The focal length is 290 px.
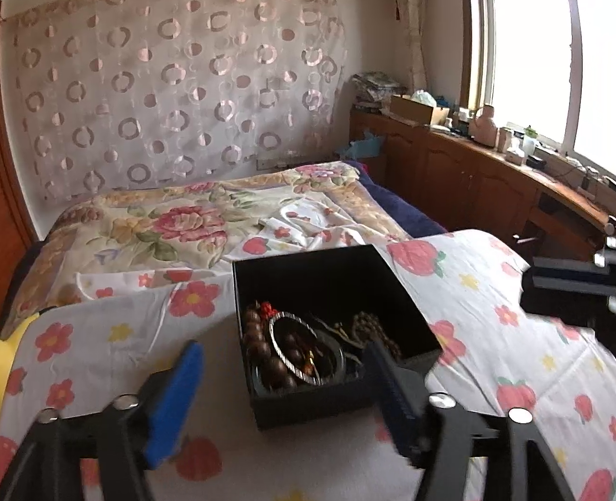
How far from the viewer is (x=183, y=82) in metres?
1.504

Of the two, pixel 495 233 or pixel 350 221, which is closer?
pixel 350 221

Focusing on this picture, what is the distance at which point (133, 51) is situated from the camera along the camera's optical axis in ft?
4.073

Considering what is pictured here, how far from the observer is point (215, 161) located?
1889 millimetres

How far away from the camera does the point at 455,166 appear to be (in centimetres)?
138.5

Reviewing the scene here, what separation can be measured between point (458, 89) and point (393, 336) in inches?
80.08

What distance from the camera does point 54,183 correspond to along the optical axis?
1.384 meters

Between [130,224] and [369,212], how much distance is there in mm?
876

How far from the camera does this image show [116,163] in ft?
5.141

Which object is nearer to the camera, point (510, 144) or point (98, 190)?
point (510, 144)

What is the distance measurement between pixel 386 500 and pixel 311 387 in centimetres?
10.0

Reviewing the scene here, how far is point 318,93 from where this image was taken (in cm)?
189.1

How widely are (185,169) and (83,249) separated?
4.010 ft

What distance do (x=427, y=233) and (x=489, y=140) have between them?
3.025 feet

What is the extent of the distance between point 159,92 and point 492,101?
7.141ft

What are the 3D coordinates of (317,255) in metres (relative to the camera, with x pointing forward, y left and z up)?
(0.254, -0.008, -0.005)

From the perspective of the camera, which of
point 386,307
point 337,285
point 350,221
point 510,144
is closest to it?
point 386,307

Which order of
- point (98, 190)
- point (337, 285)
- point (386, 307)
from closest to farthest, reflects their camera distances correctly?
point (386, 307) → point (337, 285) → point (98, 190)

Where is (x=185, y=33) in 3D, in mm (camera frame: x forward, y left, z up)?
(1324, 716, 1374)

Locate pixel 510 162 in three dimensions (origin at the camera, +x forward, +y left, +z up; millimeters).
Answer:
(1130, -1000, 443)

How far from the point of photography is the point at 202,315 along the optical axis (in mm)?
261

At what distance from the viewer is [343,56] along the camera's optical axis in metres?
1.801

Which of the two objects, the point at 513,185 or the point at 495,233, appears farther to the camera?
the point at 495,233
